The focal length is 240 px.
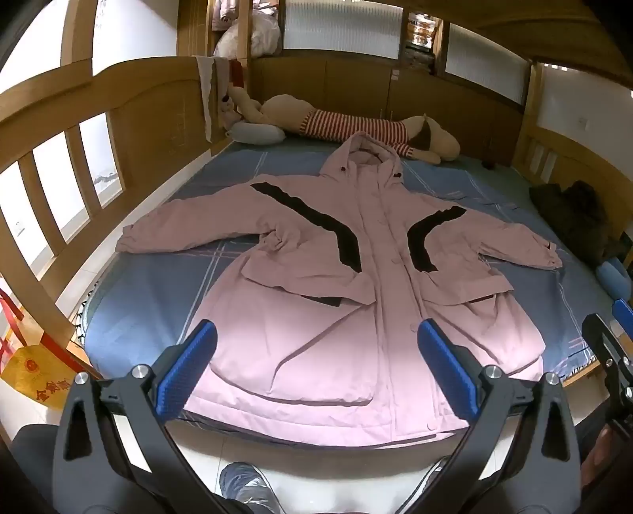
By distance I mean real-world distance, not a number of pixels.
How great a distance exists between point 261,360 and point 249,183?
500 millimetres

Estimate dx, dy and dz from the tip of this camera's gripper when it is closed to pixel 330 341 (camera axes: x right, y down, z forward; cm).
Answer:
(1.8, 7.8, 16.1)

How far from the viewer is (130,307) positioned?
1.126ft

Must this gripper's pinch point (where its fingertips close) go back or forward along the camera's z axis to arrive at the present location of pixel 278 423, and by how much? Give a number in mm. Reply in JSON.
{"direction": "forward", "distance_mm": 93}

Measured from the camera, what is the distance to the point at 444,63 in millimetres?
1019

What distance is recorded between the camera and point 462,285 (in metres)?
0.358

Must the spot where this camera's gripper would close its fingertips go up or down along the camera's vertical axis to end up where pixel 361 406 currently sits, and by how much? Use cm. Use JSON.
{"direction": "down", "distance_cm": 14.6}

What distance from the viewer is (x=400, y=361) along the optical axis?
0.937ft

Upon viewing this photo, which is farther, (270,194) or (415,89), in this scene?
(415,89)

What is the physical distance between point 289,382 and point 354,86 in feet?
4.856

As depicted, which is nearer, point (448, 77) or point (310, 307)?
point (310, 307)

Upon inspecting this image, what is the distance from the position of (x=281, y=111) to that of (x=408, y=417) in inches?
48.67

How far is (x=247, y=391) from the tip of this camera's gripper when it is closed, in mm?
179

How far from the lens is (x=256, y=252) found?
1.271 feet

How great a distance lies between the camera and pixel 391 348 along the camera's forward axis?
0.999 ft

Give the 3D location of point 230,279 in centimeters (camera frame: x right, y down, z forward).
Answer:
(-12.8, 4.1, 34.6)

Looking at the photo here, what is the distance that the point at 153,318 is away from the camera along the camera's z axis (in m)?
0.334

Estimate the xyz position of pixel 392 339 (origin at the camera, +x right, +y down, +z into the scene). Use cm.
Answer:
(10.6, 12.3, 31.7)

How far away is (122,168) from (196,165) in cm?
39.1

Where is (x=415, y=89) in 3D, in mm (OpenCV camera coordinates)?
(597, -982, 1151)

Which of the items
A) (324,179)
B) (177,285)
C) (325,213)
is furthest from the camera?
(324,179)

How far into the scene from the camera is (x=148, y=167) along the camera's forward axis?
23.02 inches

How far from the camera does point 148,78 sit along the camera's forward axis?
44.2 cm

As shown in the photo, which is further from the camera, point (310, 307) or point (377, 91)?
point (377, 91)

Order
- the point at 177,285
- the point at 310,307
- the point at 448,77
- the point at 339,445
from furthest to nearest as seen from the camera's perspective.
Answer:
the point at 448,77 > the point at 177,285 > the point at 310,307 > the point at 339,445

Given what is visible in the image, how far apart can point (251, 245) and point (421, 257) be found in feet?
1.156

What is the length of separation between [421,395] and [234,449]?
250 mm
